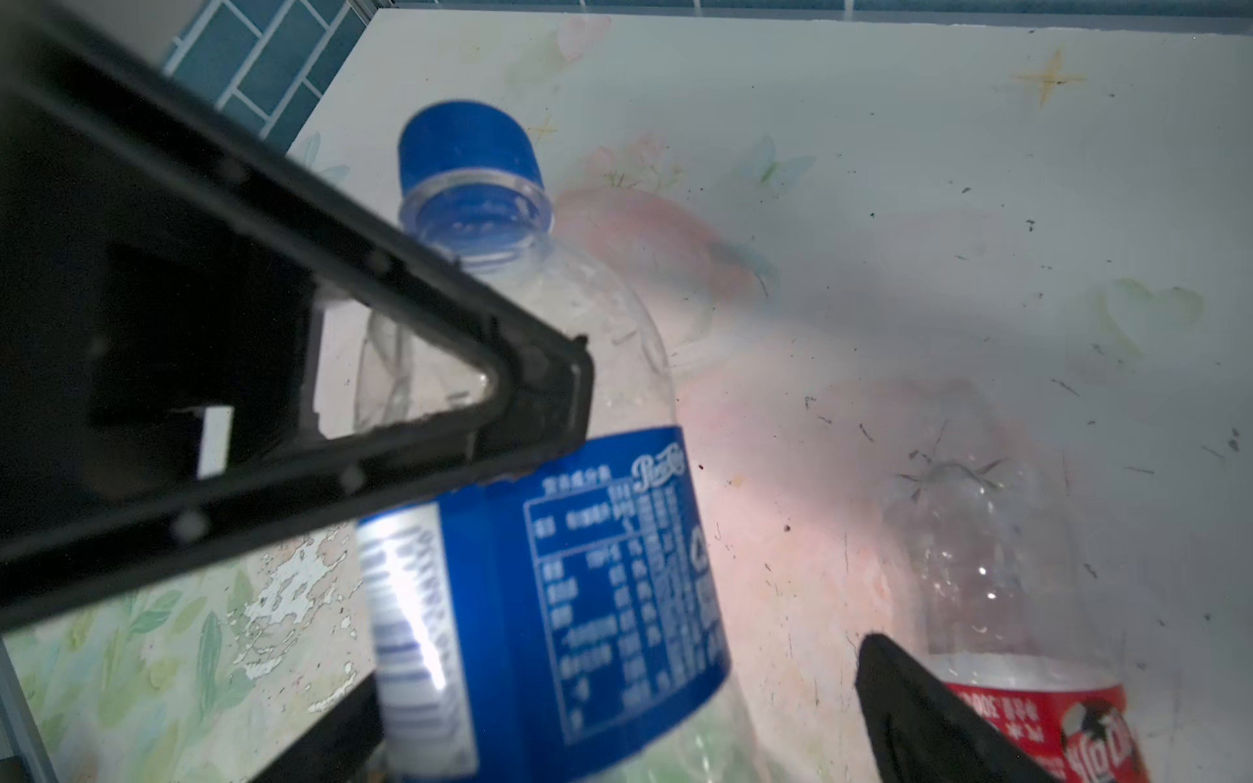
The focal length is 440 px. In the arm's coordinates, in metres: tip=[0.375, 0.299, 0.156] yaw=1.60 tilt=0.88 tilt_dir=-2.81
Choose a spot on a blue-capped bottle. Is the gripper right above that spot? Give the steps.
Blue-capped bottle: at (589, 550)
Going straight down, the gripper lands at: (726, 620)
Gap right in the picture: about 0.009 m, after correcting for the viewing angle (in raw pixels, the point is left of the landing spot)
Gap up in the picture: about 0.018 m
Picture right, in the arm's axes = (cos(yaw), sin(yaw)) = (cos(1.60), sin(1.60)) = (-0.029, 1.000)
Picture up, in the arm's axes = (-sin(yaw), cos(yaw)) = (-1.000, -0.029)
Move = gap right * picture right + gap up * picture up = 0.009 * (-0.029, 1.000) + 0.018 * (-1.000, -0.029) = (-0.018, 0.008) m
Goal = tip + move = (0.375, 0.299) + (-0.018, 0.008) = (0.357, 0.307) m
Length of the move = sqrt((-0.018)^2 + 0.008^2) = 0.01970 m
Lined up (within 0.02 m)? 0.01970 < 0.02, so yes
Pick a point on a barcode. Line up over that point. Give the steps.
Barcode: at (419, 673)
Going straight down, the gripper lands at: (726, 620)
Gap right in the picture: about -0.015 m
Gap up in the picture: about 0.003 m
Picture right, in the arm's axes = (cos(yaw), sin(yaw)) = (cos(1.60), sin(1.60)) = (-0.029, 1.000)
Picture up, in the arm's axes = (-sin(yaw), cos(yaw)) = (-1.000, -0.029)
Move = gap right * picture right + gap up * picture up = -0.015 * (-0.029, 1.000) + 0.003 * (-1.000, -0.029) = (-0.003, -0.015) m
Goal = tip + move = (0.375, 0.299) + (-0.003, -0.015) = (0.372, 0.284) m
Length of the move = sqrt((-0.003)^2 + (-0.015)^2) = 0.015 m
Lined up before moving (within 0.02 m)? 0.015 < 0.02, so yes
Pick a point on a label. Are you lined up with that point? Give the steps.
Label: at (1067, 729)
Going straight down, the gripper lands at: (726, 620)
Gap right in the picture: about 0.104 m
Gap up in the picture: about -0.022 m
Picture right, in the arm's axes = (cos(yaw), sin(yaw)) = (cos(1.60), sin(1.60)) = (-0.029, 1.000)
Picture up, in the arm's axes = (-sin(yaw), cos(yaw)) = (-1.000, -0.029)
Move = gap right * picture right + gap up * picture up = 0.104 * (-0.029, 1.000) + (-0.022) * (-1.000, -0.029) = (0.019, 0.105) m
Goal = tip + move = (0.375, 0.299) + (0.019, 0.105) = (0.394, 0.404) m
Length of the move = sqrt(0.019^2 + 0.105^2) = 0.107 m
Lined up (within 0.02 m)? 0.107 >= 0.02, so no
